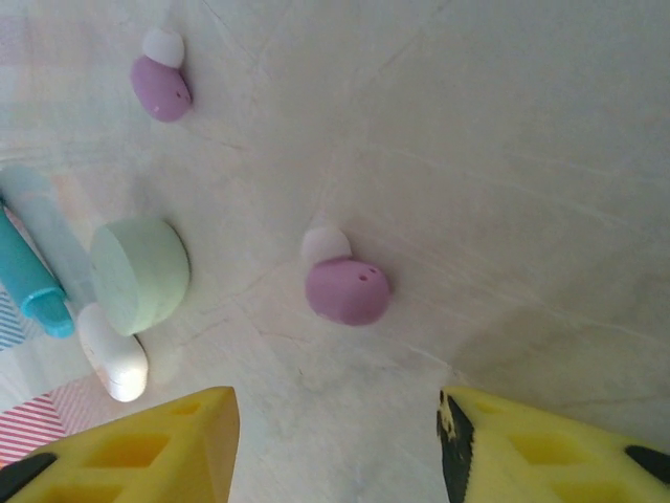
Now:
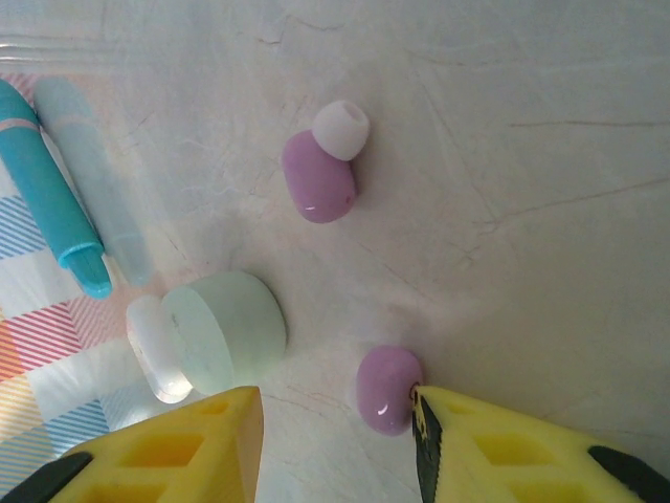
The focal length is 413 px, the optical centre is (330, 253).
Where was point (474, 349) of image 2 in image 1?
[277, 167]
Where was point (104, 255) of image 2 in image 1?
[66, 300]
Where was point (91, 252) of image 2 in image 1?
[53, 297]
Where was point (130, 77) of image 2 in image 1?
[57, 110]
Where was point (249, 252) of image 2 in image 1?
[153, 202]
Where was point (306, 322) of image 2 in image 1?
[196, 235]
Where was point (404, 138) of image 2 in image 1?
[203, 39]
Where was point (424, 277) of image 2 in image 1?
[240, 133]
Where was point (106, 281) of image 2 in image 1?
[67, 319]
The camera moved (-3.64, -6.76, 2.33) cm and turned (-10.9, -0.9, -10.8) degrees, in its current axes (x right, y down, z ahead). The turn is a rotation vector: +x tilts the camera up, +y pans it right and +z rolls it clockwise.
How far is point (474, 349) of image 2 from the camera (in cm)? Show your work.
Match in image 1: (277, 167)
Lens distortion: small
Corrected for the turn = (277, 167) rotated by (10.9, 0.9, 10.8) degrees = (306, 73)
Disparity in y = 73 − 349 = -276 px
Pixels from centre = 73 − 253 = -180 px
Depth = (focal length × move down − pixels from centre × move ahead) ÷ disparity = (413 × (-6.76) − (-180) × 2.33) ÷ (-276) = (-2791.88 − (-419.4)) ÷ (-276) = -2372.48 ÷ (-276) = 8.6 cm
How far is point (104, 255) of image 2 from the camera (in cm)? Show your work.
Match in image 1: (66, 300)
Lens distortion: small
Corrected for the turn = (66, 300) rotated by (10.9, 0.9, 10.8) degrees = (76, 172)
Disparity in y = 172 − 255 = -83 px
Pixels from centre = 172 − 253 = -81 px
Depth = (focal length × move down − pixels from centre × move ahead) ÷ disparity = (413 × (-6.76) − (-81) × 2.33) ÷ (-83) = (-2791.88 − (-188.73)) ÷ (-83) = -2603.15 ÷ (-83) = 31.4 cm
